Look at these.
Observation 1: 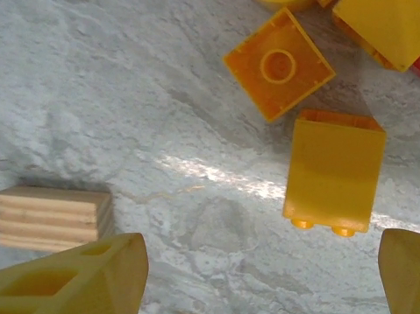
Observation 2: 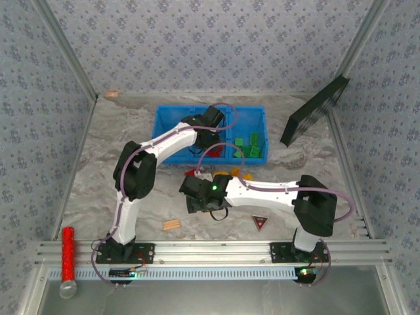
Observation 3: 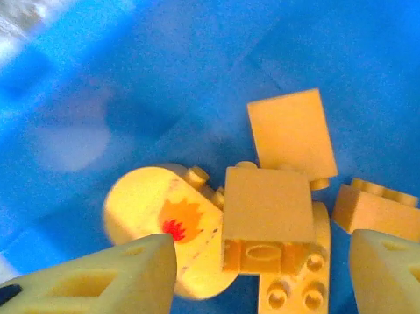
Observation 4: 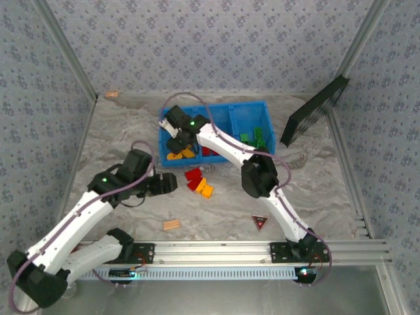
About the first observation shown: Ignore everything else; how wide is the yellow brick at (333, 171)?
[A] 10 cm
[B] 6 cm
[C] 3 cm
[C]
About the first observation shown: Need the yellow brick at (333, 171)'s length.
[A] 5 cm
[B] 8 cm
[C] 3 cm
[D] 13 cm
[A]
